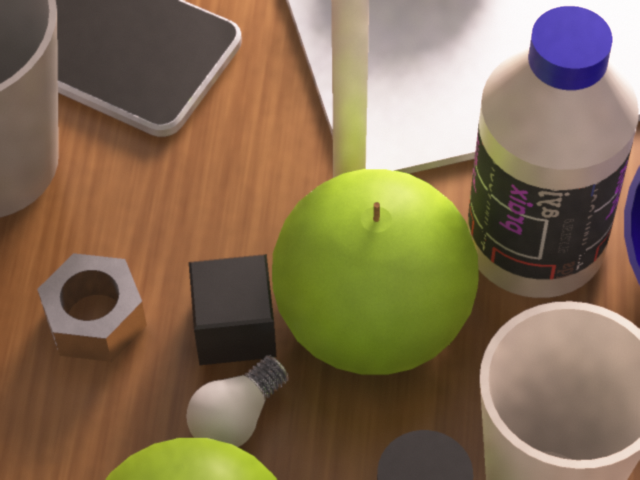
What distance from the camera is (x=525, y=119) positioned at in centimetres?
62.8

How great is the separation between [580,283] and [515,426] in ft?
0.301

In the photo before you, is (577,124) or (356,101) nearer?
(577,124)

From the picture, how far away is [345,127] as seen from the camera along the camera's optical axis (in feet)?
2.275

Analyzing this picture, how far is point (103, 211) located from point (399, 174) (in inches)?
5.80

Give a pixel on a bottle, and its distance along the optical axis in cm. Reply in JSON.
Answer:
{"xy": [551, 156], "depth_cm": 62.9}

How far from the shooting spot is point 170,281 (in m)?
0.717

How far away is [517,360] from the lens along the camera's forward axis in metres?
0.607

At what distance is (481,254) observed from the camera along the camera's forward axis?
0.707 meters

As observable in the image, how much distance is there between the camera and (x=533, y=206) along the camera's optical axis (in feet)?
2.147

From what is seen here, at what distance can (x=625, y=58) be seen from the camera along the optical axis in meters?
0.773

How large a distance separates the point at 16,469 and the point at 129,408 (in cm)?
5.2

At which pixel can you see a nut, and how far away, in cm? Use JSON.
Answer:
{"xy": [81, 285], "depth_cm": 70.5}

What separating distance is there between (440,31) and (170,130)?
137 mm

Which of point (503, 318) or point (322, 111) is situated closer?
point (503, 318)

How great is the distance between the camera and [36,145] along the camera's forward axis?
70.5cm

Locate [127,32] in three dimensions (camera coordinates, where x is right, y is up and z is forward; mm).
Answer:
(-90, 98, 782)

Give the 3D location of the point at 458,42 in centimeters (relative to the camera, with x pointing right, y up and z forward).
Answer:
(6.5, 9.3, 78.0)

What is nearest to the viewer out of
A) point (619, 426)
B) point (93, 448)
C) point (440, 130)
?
point (619, 426)
